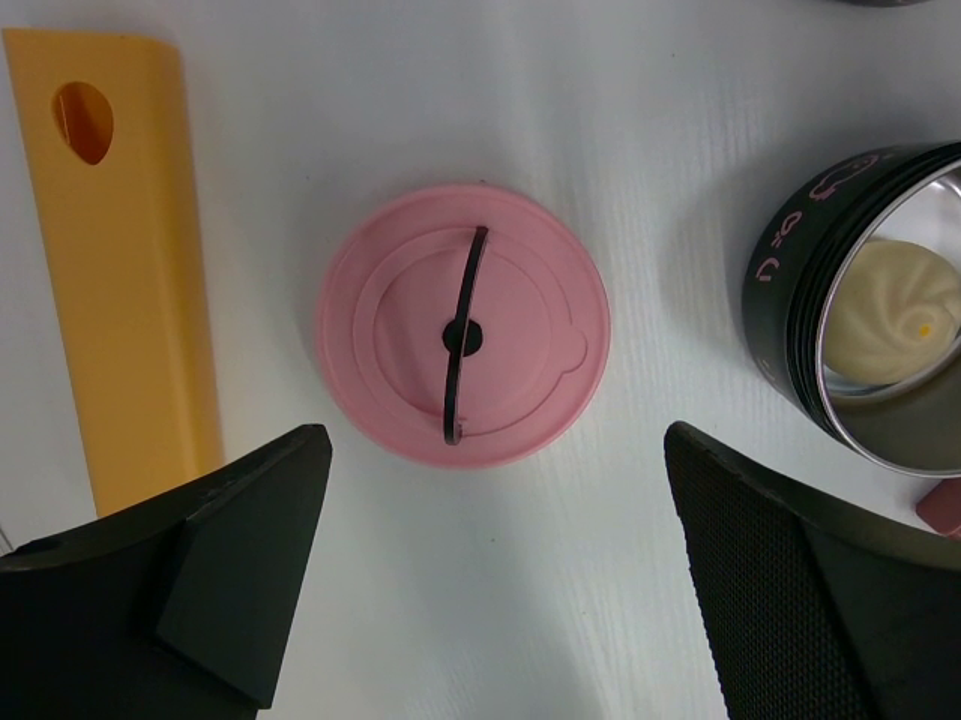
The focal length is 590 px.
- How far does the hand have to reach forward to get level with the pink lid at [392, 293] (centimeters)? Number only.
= 9.1
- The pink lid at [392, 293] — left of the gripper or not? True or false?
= true
